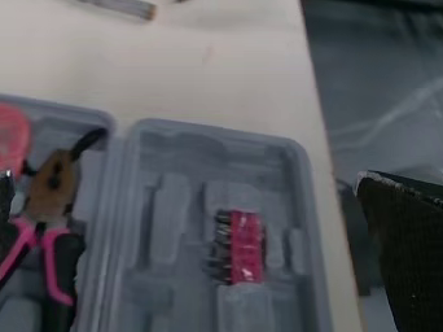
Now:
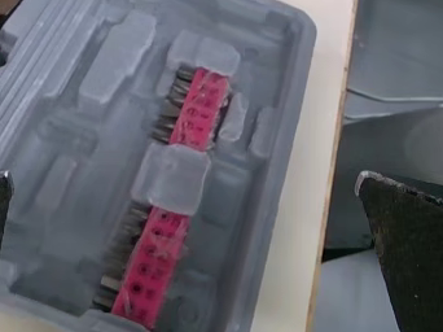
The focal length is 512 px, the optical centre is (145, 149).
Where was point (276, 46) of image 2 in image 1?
[278, 170]
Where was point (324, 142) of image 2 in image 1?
[339, 242]
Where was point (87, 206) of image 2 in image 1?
out of view
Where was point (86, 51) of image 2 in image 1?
[142, 218]
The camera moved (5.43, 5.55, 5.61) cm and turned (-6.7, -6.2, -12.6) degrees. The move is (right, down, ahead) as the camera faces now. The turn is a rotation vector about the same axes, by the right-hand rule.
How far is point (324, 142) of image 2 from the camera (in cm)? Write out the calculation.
Same point in image 1: (339, 242)
Lens distortion: small
With the camera's turn undone = (339, 242) rotated by (6.7, 6.2, 12.6) degrees = (381, 231)
Shift in y = 231 - 142 = 89 px
Pixels from centre = 231 - 149 = 82 px
Depth = (focal length * move down - pixels from centre * move ahead) / shift = (512 * 5.55 - 82 * 5.61) / 89 = (2841.6 - 460.02) / 89 = 2381.58 / 89 = 26.8 cm
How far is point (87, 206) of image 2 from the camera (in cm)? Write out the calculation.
Same point in image 1: out of view, so can't triangulate
Depth ~ 21.1 cm
